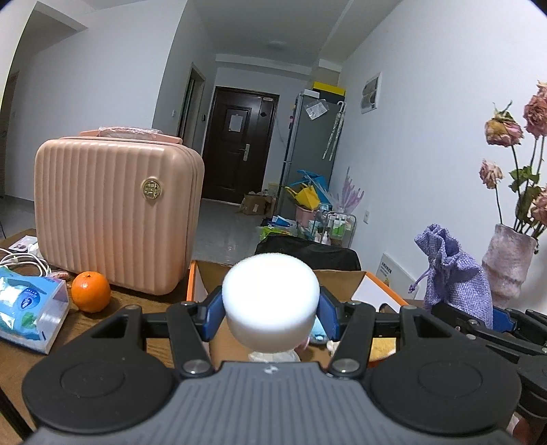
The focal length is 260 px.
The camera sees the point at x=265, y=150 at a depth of 445.5cm.
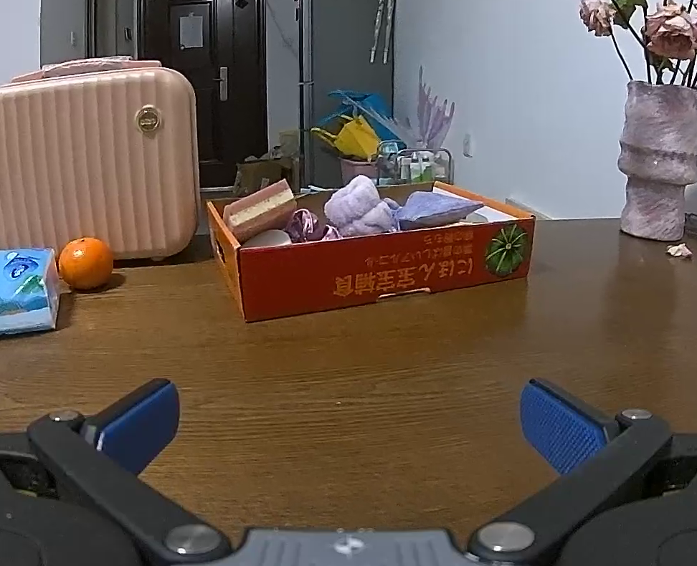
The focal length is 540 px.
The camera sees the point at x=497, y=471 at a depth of 29.2cm.
